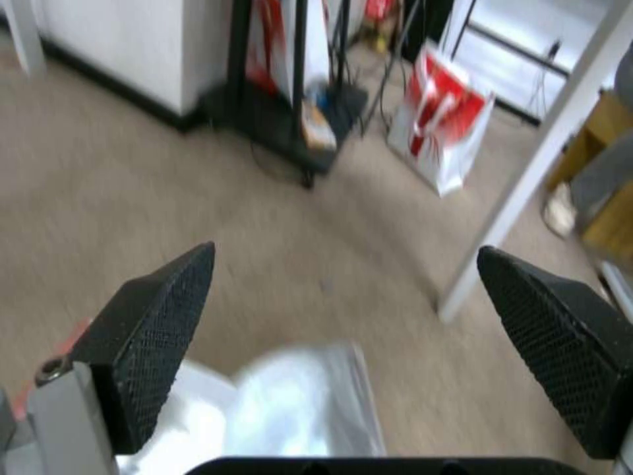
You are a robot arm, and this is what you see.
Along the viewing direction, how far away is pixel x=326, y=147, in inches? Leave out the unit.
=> 38.7
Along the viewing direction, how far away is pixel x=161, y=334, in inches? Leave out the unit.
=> 3.2
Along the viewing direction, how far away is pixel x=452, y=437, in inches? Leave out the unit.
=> 23.0
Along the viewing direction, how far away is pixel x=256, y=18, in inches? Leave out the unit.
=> 39.3
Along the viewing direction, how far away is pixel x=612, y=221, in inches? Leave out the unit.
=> 53.9
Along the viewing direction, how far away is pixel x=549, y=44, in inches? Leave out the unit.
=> 90.7
